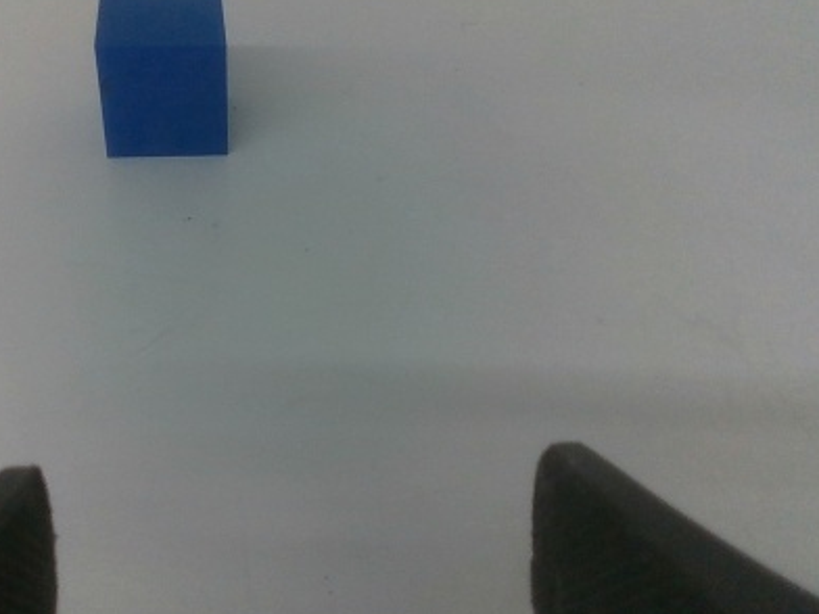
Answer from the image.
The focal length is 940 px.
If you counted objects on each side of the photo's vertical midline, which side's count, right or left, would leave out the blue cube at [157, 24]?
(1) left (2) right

(2) right

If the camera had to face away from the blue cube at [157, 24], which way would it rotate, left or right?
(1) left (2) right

(2) right

